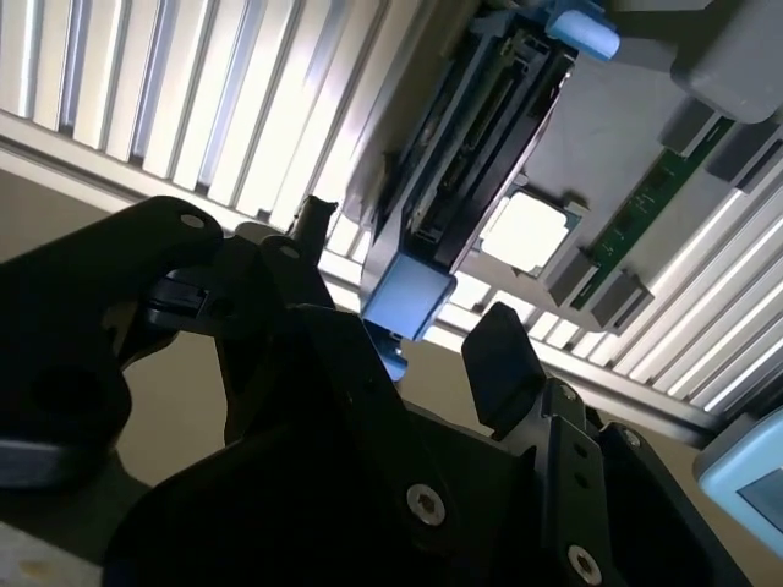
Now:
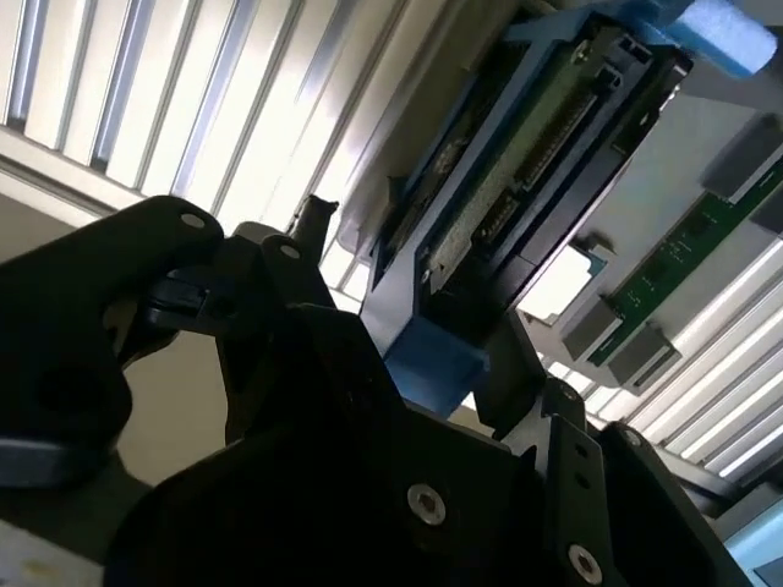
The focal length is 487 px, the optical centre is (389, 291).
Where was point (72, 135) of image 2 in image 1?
[113, 135]
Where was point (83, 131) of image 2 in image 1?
[122, 131]
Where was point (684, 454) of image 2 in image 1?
[670, 391]
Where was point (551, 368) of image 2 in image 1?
[540, 320]
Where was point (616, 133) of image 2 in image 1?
[530, 105]
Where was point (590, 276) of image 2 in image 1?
[567, 231]
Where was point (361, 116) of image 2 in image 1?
[358, 102]
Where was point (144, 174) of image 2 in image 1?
[175, 165]
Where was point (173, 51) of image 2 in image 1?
[194, 57]
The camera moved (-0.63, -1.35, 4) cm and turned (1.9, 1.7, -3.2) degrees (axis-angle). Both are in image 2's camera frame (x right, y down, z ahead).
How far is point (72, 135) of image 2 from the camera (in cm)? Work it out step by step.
In image 1: (113, 135)
Lens distortion: small
Without the rotation = (113, 135) rotated by (-1.9, -1.7, 3.2) degrees = (105, 135)
Shift in x = 105 - 72 = 33 px
Pixels from centre = 105 - 389 = -284 px
Depth = (focal length × move right - pixels from centre × move ahead) / shift = (487 × (-0.63) - (-284) × 4) / 33 = (-306.81 - (-1136)) / 33 = 829.19 / 33 = 25.1 cm
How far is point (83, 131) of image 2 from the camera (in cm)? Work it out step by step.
In image 1: (122, 131)
Lens distortion: small
Without the rotation = (122, 131) rotated by (-1.9, -1.7, 3.2) degrees = (115, 131)
Shift in x = 115 - 83 = 32 px
Pixels from centre = 115 - 389 = -274 px
Depth = (focal length × move right - pixels from centre × move ahead) / shift = (487 × (-0.63) - (-274) × 4) / 32 = (-306.81 - (-1096)) / 32 = 789.19 / 32 = 24.7 cm
